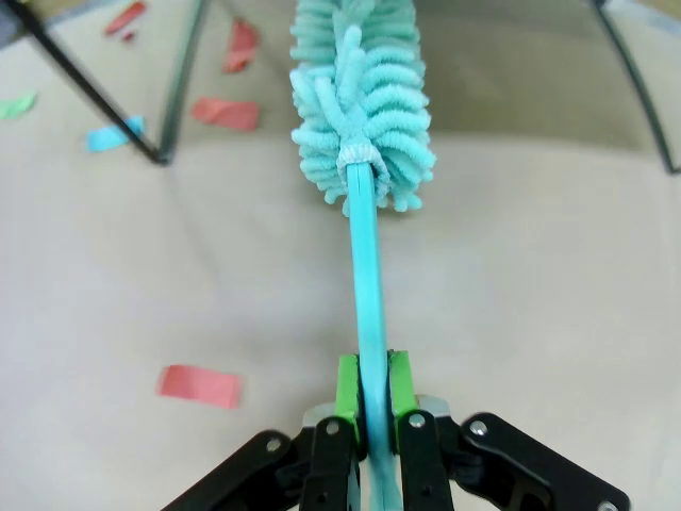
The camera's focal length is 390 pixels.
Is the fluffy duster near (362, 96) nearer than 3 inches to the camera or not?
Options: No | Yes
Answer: No
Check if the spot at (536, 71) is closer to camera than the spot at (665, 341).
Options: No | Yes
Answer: No
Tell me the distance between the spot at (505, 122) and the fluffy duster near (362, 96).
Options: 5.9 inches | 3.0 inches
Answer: 5.9 inches
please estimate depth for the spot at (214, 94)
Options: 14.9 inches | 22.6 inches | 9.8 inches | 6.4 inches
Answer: 9.8 inches
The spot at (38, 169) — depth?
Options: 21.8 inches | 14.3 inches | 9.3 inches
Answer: 9.3 inches
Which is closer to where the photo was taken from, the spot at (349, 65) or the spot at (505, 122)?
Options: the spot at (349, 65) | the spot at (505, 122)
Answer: the spot at (349, 65)
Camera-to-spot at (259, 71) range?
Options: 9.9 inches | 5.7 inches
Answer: 9.9 inches
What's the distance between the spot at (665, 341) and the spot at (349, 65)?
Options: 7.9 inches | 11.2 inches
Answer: 11.2 inches
